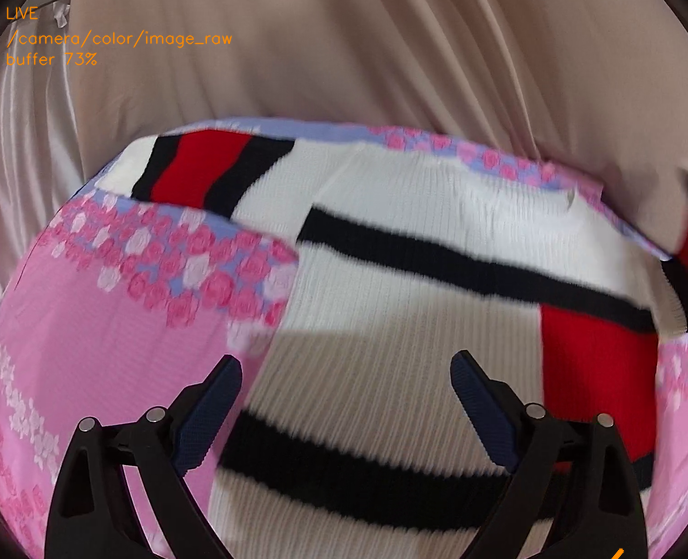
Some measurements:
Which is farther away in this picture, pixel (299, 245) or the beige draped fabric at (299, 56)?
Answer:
the beige draped fabric at (299, 56)
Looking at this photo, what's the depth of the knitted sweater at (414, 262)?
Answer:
235 millimeters
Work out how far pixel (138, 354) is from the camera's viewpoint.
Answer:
190 millimeters
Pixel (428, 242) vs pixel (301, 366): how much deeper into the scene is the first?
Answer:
61 millimeters
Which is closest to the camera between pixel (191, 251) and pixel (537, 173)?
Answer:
pixel (191, 251)
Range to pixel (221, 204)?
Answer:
280 millimeters
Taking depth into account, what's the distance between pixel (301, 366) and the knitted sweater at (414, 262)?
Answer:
126 millimeters
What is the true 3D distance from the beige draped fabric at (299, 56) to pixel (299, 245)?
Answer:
340 millimeters
